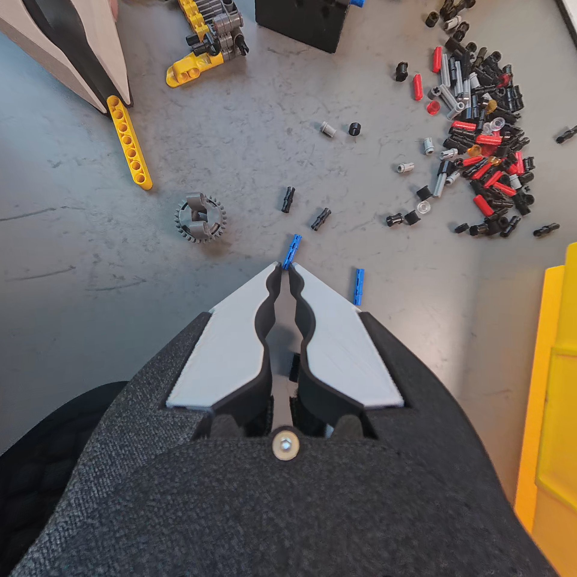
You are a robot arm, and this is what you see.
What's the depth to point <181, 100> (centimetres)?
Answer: 15.5
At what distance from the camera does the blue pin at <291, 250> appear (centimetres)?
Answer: 15.3
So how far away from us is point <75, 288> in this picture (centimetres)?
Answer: 14.4
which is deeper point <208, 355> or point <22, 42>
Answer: point <22, 42>
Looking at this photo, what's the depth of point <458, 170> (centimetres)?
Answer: 16.9
